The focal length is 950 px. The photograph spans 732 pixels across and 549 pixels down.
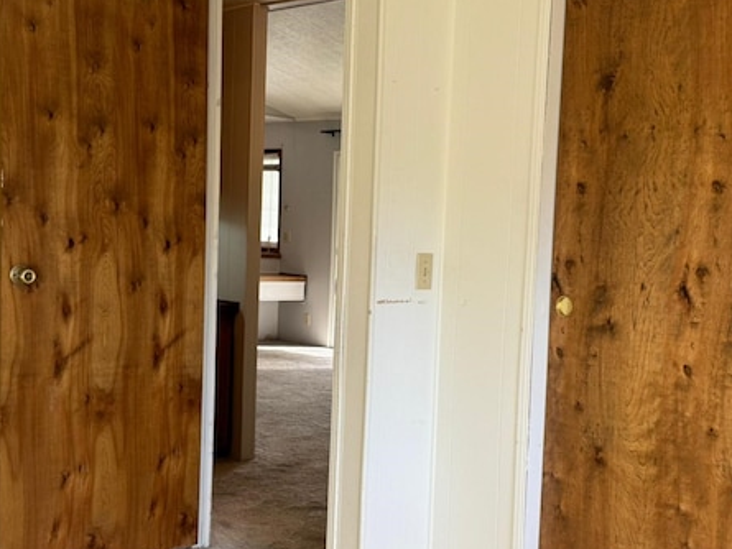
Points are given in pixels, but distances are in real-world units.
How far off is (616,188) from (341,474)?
1.12 m

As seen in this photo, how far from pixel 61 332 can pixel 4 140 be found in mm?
584

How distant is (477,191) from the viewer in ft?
8.87

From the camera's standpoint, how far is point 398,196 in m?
2.69

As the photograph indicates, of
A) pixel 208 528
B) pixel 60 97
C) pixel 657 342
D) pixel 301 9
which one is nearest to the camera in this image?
pixel 657 342

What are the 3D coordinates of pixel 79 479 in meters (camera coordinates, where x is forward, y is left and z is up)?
(2.96, 0.89, -0.64)

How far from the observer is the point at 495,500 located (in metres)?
2.65

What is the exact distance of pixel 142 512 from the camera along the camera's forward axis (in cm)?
312

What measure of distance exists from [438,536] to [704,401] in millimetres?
942

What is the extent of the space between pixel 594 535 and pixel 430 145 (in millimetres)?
1181

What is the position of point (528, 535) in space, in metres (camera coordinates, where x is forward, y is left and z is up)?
(2.59, -0.45, -0.72)

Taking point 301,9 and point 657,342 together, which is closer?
point 657,342

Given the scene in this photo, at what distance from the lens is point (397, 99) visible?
2.67 meters

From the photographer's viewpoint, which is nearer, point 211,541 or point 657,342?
point 657,342

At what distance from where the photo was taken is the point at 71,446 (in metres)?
2.93

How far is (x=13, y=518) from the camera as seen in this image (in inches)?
110

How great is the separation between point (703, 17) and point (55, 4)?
1809mm

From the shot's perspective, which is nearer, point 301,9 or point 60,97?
point 60,97

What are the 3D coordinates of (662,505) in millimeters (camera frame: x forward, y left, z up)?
(2351, -748, -584)

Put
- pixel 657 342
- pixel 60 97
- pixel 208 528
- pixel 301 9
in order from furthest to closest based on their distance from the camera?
1. pixel 301 9
2. pixel 208 528
3. pixel 60 97
4. pixel 657 342

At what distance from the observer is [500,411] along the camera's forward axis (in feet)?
8.64

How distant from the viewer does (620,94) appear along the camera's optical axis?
2.44 metres

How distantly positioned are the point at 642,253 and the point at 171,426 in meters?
1.67
